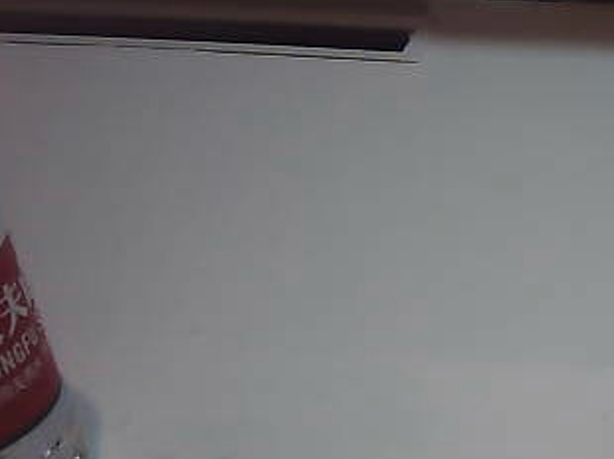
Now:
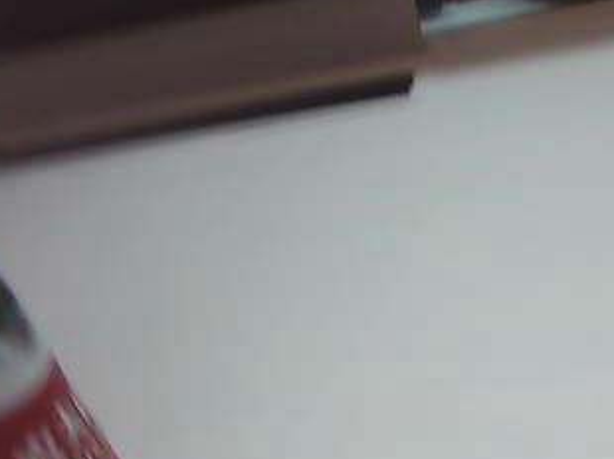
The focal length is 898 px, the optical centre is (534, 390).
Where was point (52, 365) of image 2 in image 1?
[5, 242]
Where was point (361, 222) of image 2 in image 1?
[333, 167]
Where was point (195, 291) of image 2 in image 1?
[148, 199]
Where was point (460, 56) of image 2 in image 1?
[460, 26]
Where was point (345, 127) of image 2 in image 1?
[332, 69]
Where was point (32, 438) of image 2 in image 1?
out of view
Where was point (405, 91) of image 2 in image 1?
[400, 50]
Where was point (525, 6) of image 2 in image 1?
out of view
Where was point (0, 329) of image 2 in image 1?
out of view
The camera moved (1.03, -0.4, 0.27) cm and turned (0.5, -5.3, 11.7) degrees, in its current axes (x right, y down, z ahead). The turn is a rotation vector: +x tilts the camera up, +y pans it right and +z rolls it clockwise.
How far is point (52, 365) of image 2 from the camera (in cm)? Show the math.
Same point in image 1: (5, 242)
Lens distortion: small
Without the rotation = (5, 242) rotated by (-0.5, 5.3, -11.7) degrees = (94, 354)
Shift in x = 94 - 52 = 42 px
Pixels from centre = 94 - 534 = -440 px
Depth = (focal length * move right - pixels from centre * move ahead) / shift = (898 * 1.03 - (-440) * 0.27) / 42 = (924.94 - (-118.8)) / 42 = 1043.74 / 42 = 24.9 cm
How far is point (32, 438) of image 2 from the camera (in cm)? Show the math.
Same point in image 1: out of view, so can't triangulate
Estimated depth ≈ 24.0 cm
